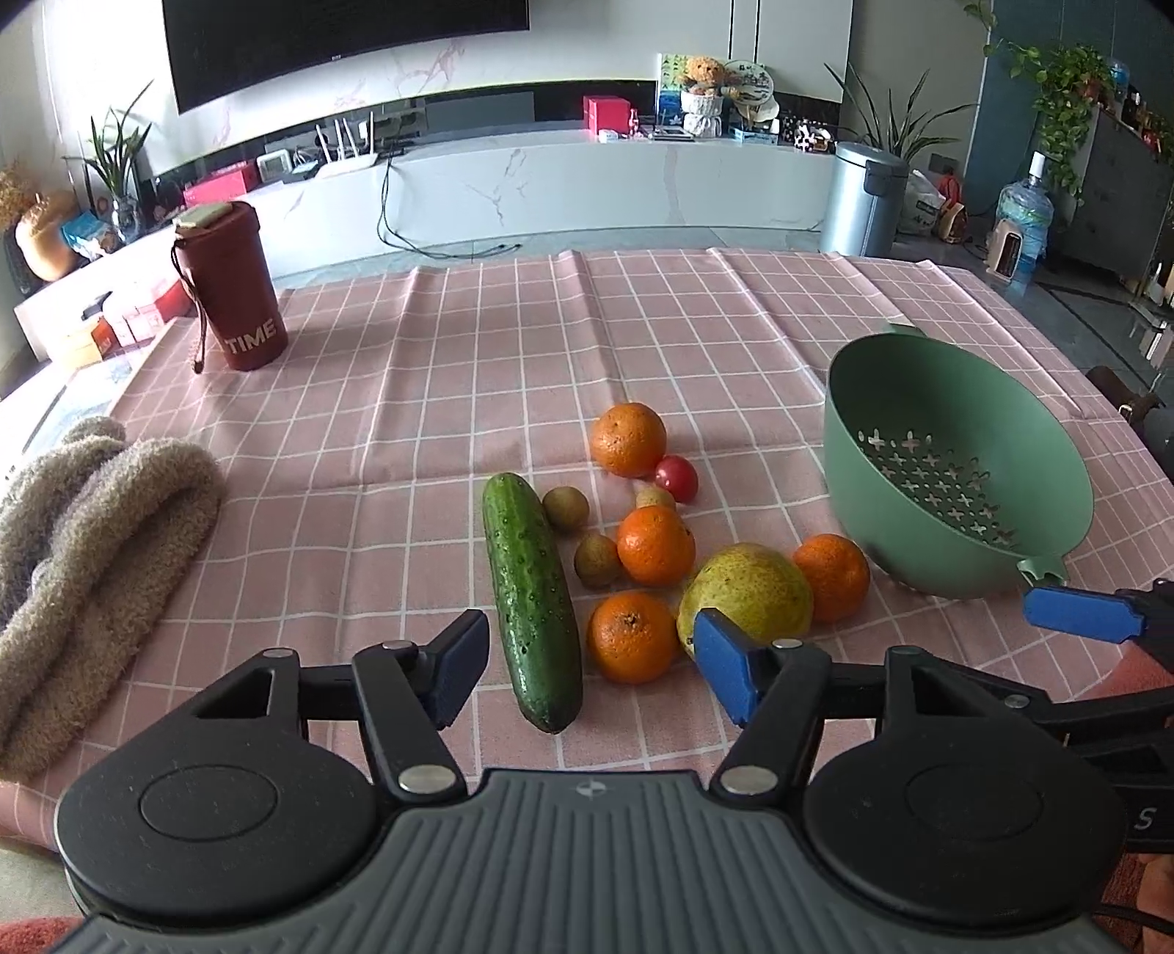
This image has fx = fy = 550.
Find the cucumber in the camera frame (x forward, y left, z up) and report its coordinates in cm.

(24.2, 2.4, -5.7)

